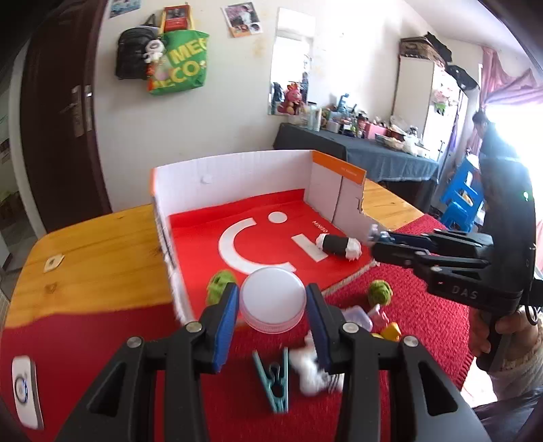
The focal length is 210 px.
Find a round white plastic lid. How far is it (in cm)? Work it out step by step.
Pixel: (272, 299)
Opposite edges: (272, 267), (272, 334)
Size in pixels = 334 - 267 = 67 px
Physical size ~ 3.9 cm
Depth = focal length * physical size / size in pixels = 210 * 3.9 / 67 = 12.2 cm
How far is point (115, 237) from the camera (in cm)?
29.3
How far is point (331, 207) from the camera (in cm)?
35.9
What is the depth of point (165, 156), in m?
1.14
